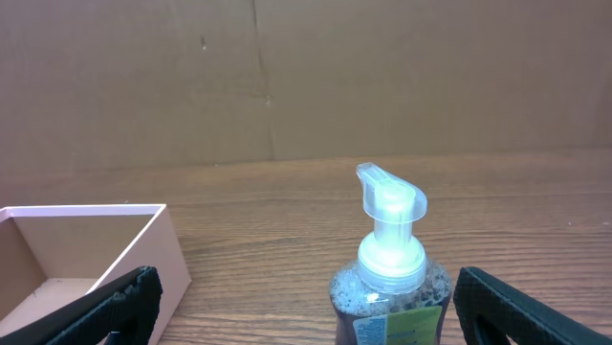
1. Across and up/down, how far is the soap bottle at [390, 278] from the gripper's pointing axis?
52 mm to the right, 64 mm down
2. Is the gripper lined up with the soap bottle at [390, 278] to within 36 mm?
no
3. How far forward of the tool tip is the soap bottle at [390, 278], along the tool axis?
71 mm
